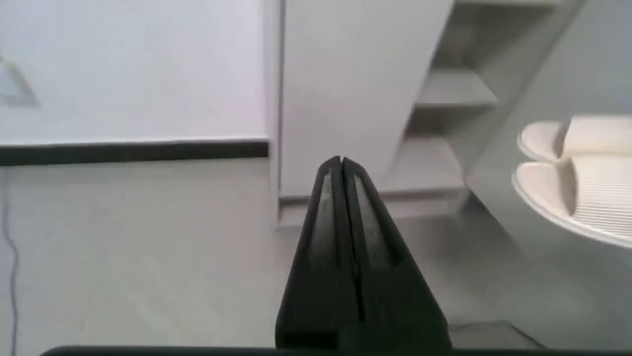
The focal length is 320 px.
(1) What distance is the floor located at (148,258) from the camera at?
A: 65.1 cm
B: 171.7 cm
C: 40.1 cm
D: 105.7 cm
Solution: A: 65.1 cm
(2) Which sits in front relative to the camera, point (159,58) or the cabinet located at (340,89)?
A: point (159,58)
B: the cabinet located at (340,89)
Solution: B: the cabinet located at (340,89)
(3) Guess how far point (251,160) is from the lens.
A: 22.6 cm
B: 42.7 cm
C: 80.6 cm
D: 152.2 cm
Solution: C: 80.6 cm
(4) How far apart are the cabinet located at (340,89) and point (386,64) in real space, point to point?
A: 4.3 cm
B: 7.1 cm
Solution: B: 7.1 cm
(5) which of point (386,64) and point (305,172) does the camera see from farther away
A: point (305,172)
B: point (386,64)
Solution: A: point (305,172)
(6) Distance of point (74,43) from camera < 100 cm?
A: Yes
B: No
Solution: A: Yes
(7) what is distance of point (52,286) to the camera
A: 32.8 cm
B: 60.3 cm
Solution: B: 60.3 cm
